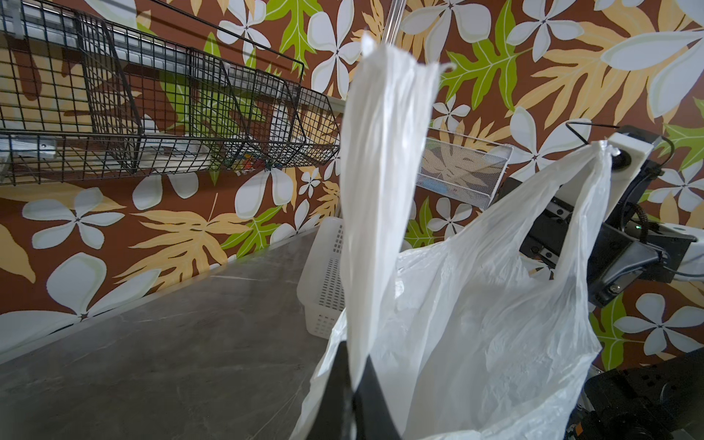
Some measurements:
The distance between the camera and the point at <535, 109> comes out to 61.1 cm.
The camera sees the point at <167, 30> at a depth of 33.8 cm.
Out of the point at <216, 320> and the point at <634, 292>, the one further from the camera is the point at <634, 292>.
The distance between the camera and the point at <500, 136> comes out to 66.2 cm.
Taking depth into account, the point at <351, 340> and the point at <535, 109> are 76.1 cm apart.
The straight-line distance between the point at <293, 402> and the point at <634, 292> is 79.8 cm.
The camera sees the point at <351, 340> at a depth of 7.8 cm.
